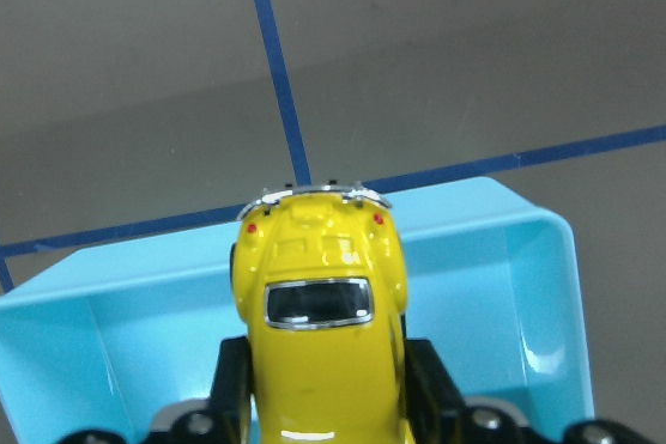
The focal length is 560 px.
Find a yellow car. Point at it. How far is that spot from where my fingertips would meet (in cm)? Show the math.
Where the fingertips would meet: pixel (326, 370), depth ≈ 16.0 cm
Yellow car: pixel (319, 265), depth ≈ 14.4 cm
Forward = object depth - fingertip depth = 14.4 - 16.0 = -1.6 cm
Right of the fingertips ≈ -0.3 cm
Down from the fingertips ≈ -3.3 cm
Distance = sqrt(forward^2 + right^2 + down^2) = sqrt((-1.6)^2 + (-0.3)^2 + (-3.3)^2) = 3.7 cm
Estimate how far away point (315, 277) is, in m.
0.143
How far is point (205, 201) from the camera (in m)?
0.384
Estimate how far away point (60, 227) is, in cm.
40.4
